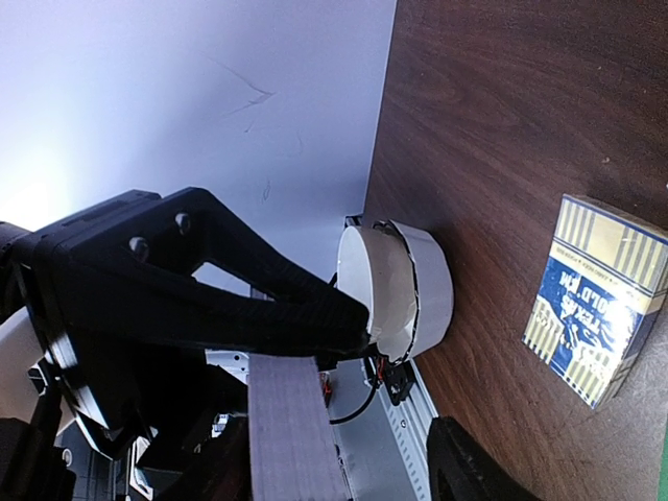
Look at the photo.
Comparing the spot at pixel [61, 342] with the spot at pixel [388, 122], the nearer to the camera is the spot at pixel [61, 342].
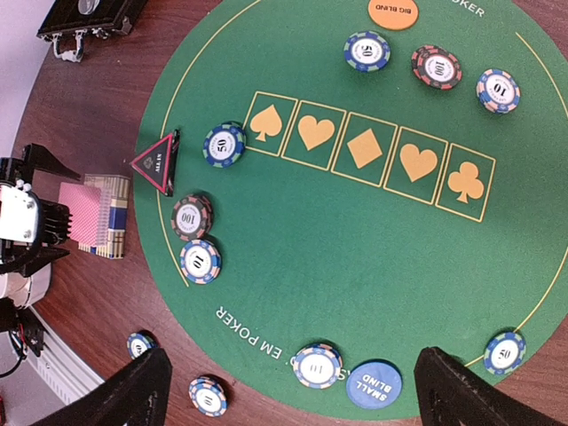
Comparing the spot at pixel [496, 376] with the spot at pixel [422, 359], the nearer to the camera is the spot at pixel [422, 359].
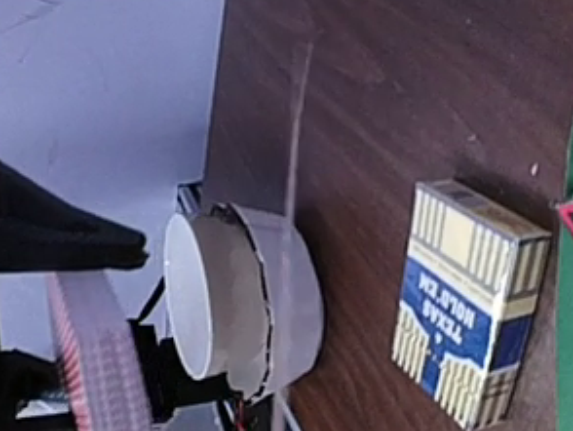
Comparing the spot at pixel [494, 116] with the spot at pixel [314, 49], the nearer to the camera is the spot at pixel [494, 116].
